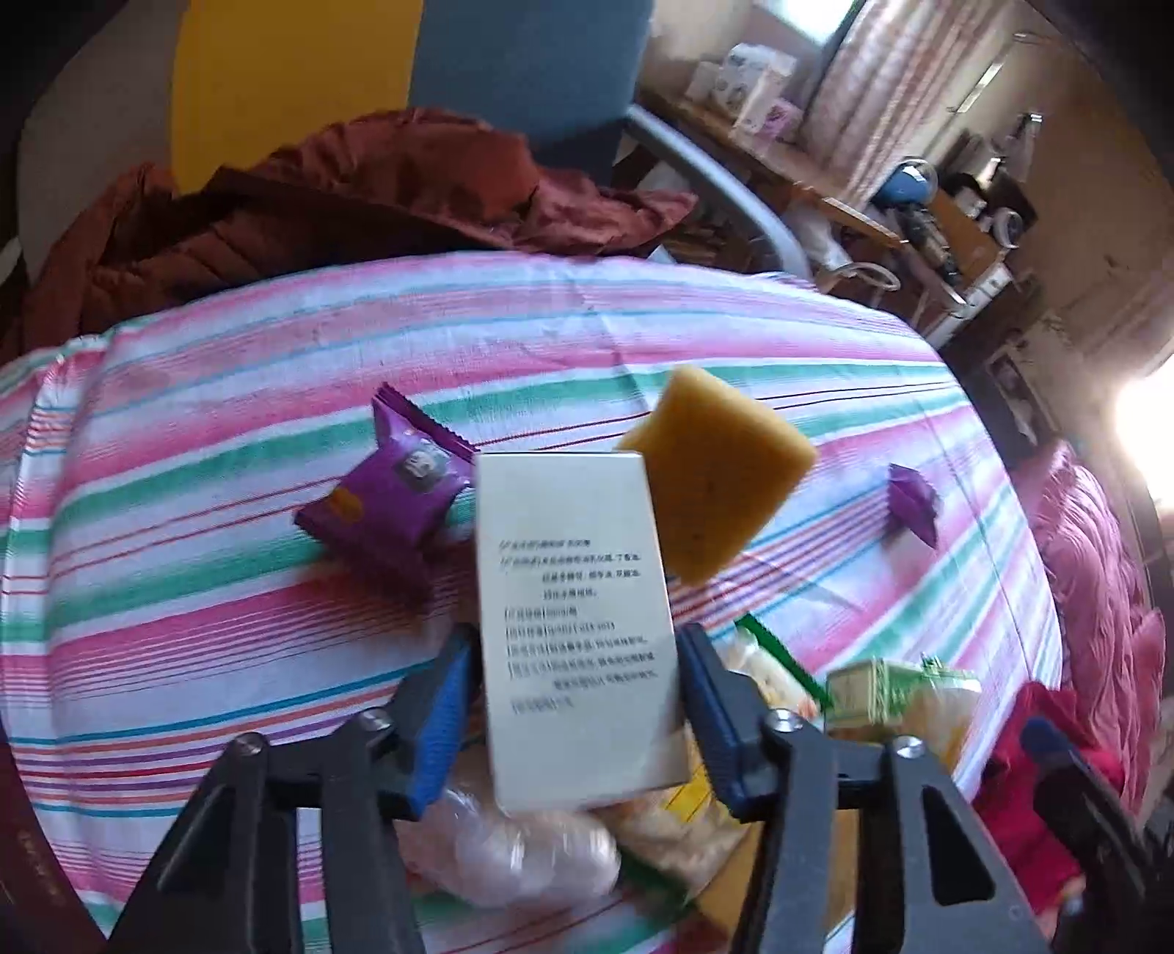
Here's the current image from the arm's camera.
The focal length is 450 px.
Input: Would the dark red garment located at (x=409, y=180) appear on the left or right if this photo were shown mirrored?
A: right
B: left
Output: A
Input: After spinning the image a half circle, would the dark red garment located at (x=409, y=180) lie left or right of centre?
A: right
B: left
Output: A
